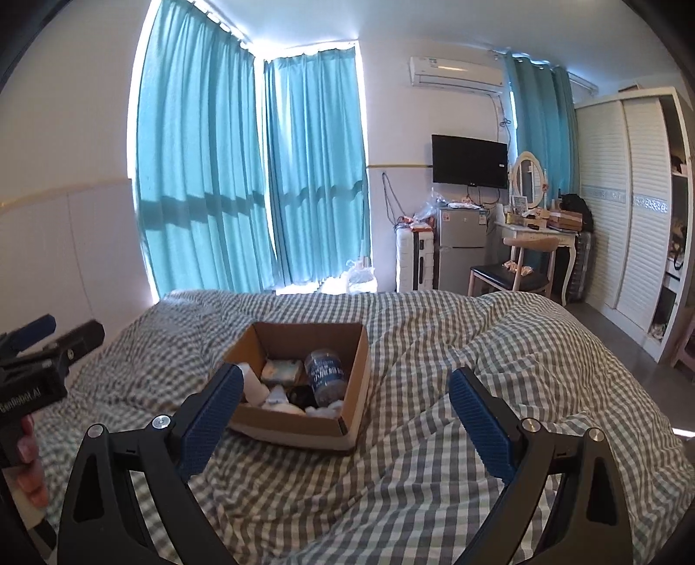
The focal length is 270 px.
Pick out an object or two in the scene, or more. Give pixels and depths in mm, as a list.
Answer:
- box [299,428]: 306 mm

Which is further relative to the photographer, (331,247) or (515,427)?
(331,247)

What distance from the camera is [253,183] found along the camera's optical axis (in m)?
2.009

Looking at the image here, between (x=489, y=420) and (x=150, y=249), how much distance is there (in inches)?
52.94

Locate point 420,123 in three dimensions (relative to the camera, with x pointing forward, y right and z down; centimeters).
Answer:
(194.0, 63.7, -146.5)

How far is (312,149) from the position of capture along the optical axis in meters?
2.204

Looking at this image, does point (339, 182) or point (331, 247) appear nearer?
point (339, 182)

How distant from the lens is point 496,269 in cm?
163.7

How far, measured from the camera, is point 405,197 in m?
2.214

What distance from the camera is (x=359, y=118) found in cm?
207.7

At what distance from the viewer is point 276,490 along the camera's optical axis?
0.916 ft

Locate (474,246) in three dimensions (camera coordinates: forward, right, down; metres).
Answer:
(1.933, 1.004, -0.358)

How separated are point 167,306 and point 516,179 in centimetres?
267.7

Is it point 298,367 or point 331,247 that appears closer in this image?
point 298,367

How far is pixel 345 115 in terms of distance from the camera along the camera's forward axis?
207.3 cm

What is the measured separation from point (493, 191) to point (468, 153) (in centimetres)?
42.8

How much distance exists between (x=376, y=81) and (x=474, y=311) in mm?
2274

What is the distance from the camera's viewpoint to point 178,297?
852 millimetres
